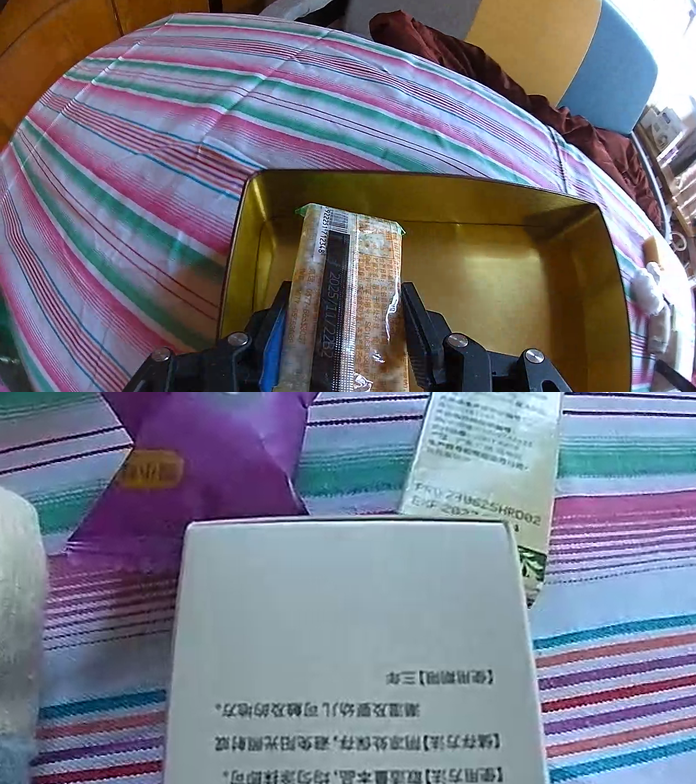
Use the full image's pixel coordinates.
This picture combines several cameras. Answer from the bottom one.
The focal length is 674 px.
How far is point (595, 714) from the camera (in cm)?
14.4
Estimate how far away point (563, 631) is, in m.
0.151
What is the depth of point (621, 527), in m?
0.165
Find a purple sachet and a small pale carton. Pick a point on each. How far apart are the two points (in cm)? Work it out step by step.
Purple sachet: pixel (199, 445), depth: about 12.7 cm
Small pale carton: pixel (486, 437), depth: about 13.4 cm
Difference in the image plane: about 5.9 cm
Depth difference = 13.4 - 12.7 = 0.7 cm
Straight-line distance = sqrt(difference in the image plane^2 + depth difference^2) = sqrt(5.9^2 + 0.7^2) = 5.9 cm
